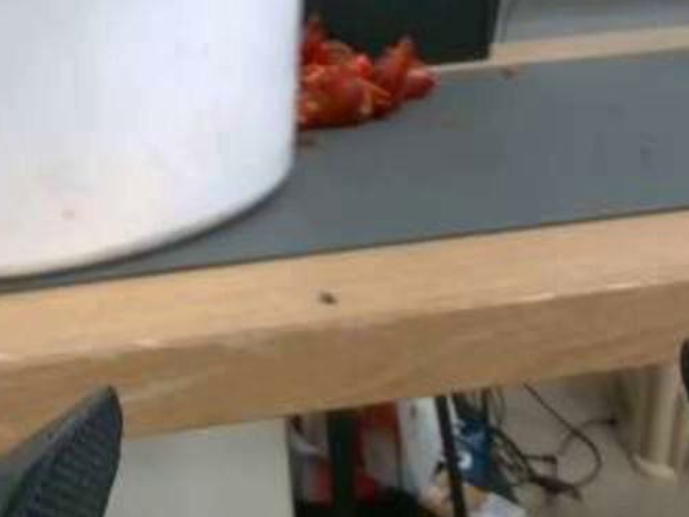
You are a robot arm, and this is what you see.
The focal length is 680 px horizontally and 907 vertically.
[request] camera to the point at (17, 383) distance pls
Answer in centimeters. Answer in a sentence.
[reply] It's roughly 18.6 centimeters from the lens.
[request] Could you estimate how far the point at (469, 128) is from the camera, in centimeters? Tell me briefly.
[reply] Around 40.1 centimeters.
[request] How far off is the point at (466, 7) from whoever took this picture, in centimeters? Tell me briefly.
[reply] 68.7 centimeters from the camera.
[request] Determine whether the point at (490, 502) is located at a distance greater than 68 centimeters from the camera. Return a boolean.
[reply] True
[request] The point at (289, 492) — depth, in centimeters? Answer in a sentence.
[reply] The camera is 97.4 centimeters from the point at (289, 492).
